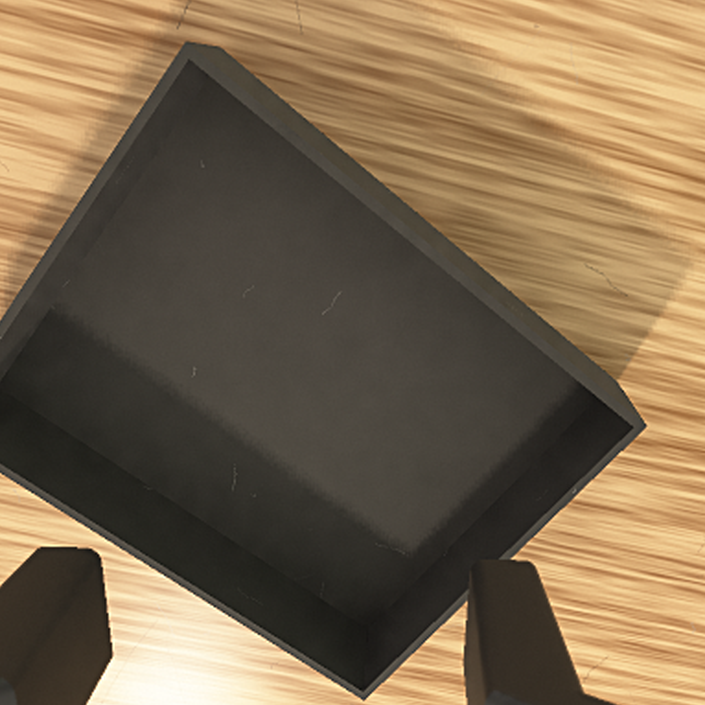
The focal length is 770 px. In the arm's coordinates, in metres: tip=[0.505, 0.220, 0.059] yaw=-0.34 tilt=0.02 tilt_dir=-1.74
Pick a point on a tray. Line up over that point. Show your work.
Tray: at (282, 381)
Going straight down, the gripper lands at: (338, 395)
Gap right in the picture: about -0.014 m
Gap up in the picture: about 0.004 m
Picture right, in the arm's axes = (cos(yaw), sin(yaw)) = (cos(-0.34), sin(-0.34)) = (0.943, -0.333)
Picture up, in the arm's axes = (-sin(yaw), cos(yaw)) = (0.333, 0.943)
Move = gap right * picture right + gap up * picture up = -0.014 * (0.943, -0.333) + 0.004 * (0.333, 0.943) = (-0.012, 0.008) m
Goal = tip + move = (0.505, 0.220) + (-0.012, 0.008) = (0.493, 0.228) m
Length of the move = sqrt((-0.012)^2 + 0.008^2) = 0.014 m
Lined up before moving (within 0.02 m)? 0.014 < 0.02, so yes
